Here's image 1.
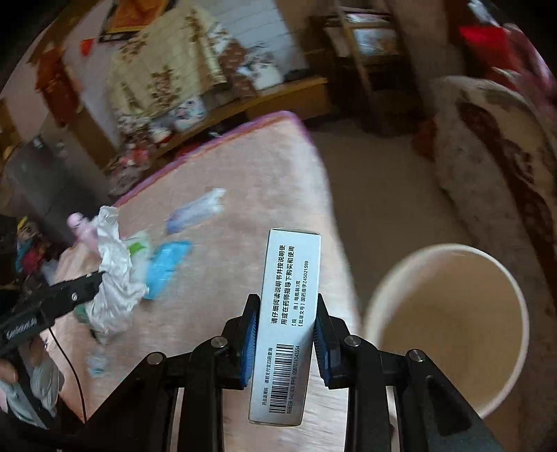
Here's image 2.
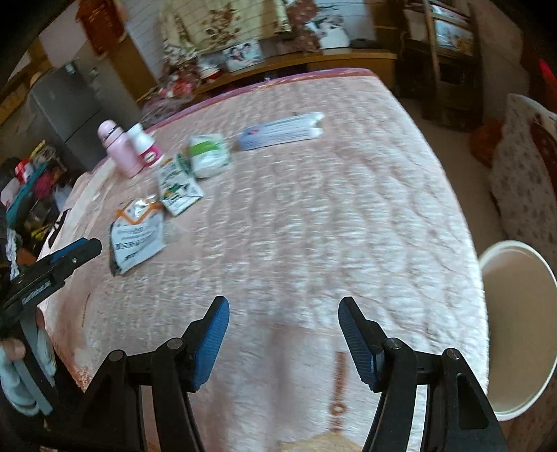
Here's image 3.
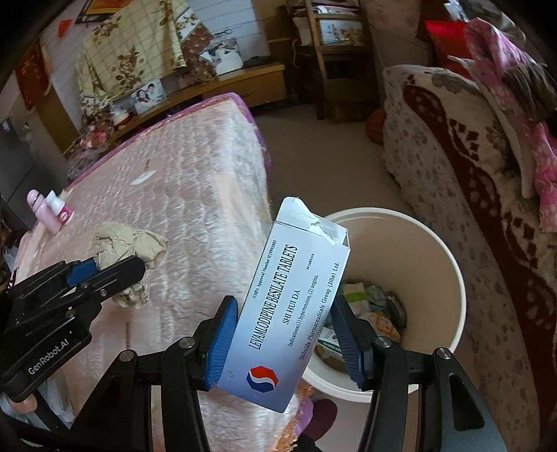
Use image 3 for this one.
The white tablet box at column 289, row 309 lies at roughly 108 millimeters from the camera.
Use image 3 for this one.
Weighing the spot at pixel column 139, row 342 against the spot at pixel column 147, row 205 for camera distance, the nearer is the spot at pixel column 139, row 342.
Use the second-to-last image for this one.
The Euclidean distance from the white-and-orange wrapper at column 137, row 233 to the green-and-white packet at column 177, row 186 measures 88 millimeters.
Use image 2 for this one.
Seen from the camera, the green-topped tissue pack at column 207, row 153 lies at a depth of 266 millimeters.
